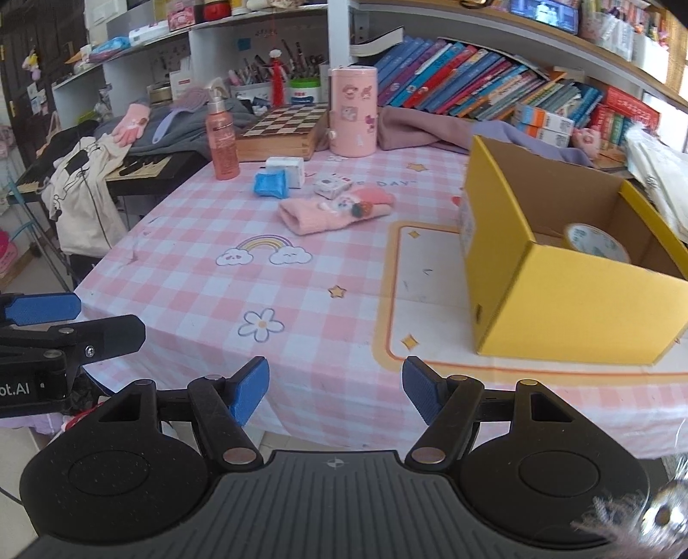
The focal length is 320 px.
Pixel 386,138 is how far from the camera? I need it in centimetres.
Pixel 386,138 sits about 55.1cm away.
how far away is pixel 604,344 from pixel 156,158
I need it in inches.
That's roughly 29.8in.
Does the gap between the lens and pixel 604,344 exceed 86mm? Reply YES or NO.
YES
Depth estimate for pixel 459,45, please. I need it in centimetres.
The camera is 52.9cm from pixel 459,45.
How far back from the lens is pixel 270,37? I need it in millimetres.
It's 761mm away.
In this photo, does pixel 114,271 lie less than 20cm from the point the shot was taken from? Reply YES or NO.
NO
